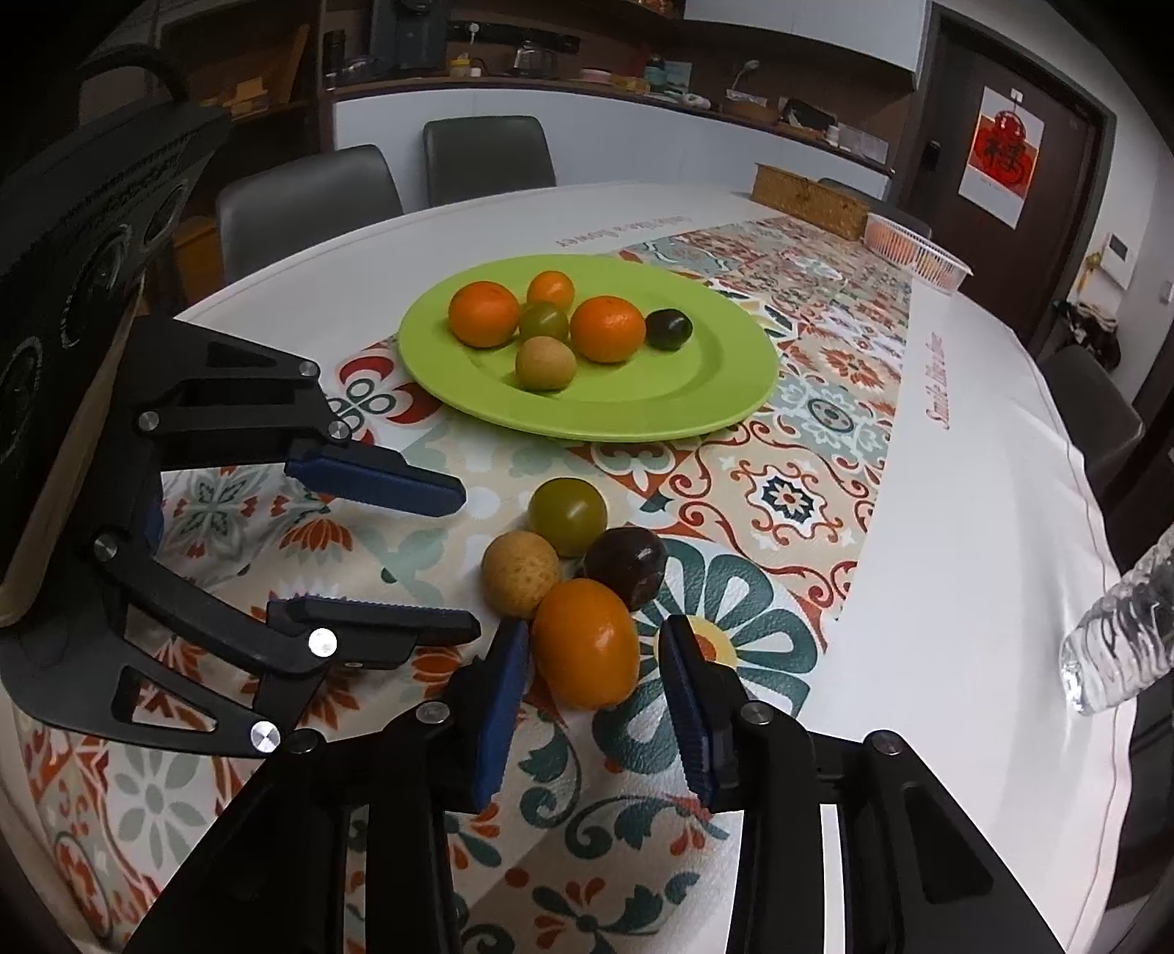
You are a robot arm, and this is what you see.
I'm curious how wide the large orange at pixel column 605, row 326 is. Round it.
4 centimeters

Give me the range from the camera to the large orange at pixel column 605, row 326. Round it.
21 centimeters

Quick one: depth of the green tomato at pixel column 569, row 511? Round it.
15 centimeters

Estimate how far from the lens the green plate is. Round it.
23 centimeters

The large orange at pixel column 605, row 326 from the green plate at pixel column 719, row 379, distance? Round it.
7 centimeters

